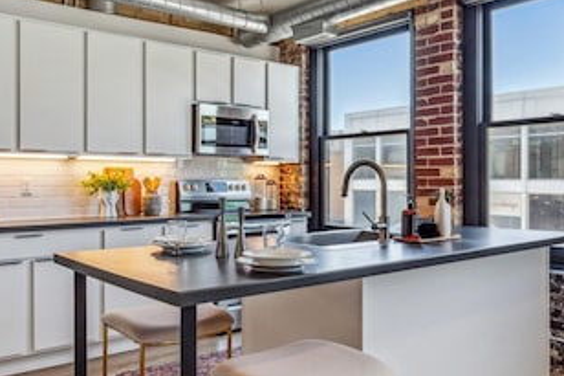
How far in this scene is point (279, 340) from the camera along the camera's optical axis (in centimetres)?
267

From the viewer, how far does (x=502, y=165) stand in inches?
165

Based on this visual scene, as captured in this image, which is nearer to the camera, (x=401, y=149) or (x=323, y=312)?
(x=323, y=312)

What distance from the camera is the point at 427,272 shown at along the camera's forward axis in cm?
263

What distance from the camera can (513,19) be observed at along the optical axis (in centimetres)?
413

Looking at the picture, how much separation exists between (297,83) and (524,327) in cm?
323

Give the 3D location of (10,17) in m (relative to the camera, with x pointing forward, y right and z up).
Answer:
(3.80, -1.87, 1.17)

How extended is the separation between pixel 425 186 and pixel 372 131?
83 centimetres

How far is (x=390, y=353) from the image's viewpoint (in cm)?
245

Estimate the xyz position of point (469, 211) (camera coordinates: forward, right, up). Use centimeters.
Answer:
(431, 136, -17)

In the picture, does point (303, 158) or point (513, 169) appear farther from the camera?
point (303, 158)

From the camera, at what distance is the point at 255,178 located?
5.74 m

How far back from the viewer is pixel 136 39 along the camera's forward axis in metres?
4.42

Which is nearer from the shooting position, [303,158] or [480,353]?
[480,353]

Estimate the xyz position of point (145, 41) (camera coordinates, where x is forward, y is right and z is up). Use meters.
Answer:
(4.47, -1.09, 1.17)

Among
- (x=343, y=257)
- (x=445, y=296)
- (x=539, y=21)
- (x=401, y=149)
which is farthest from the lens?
(x=401, y=149)

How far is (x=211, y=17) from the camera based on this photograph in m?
4.64

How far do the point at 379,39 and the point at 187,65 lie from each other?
1.69 metres

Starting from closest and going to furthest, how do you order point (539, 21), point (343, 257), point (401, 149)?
point (343, 257), point (539, 21), point (401, 149)

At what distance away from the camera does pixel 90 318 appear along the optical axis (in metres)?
3.96

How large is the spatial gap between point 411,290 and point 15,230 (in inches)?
97.2

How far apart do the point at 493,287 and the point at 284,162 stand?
3011mm

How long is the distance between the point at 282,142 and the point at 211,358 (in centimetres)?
232
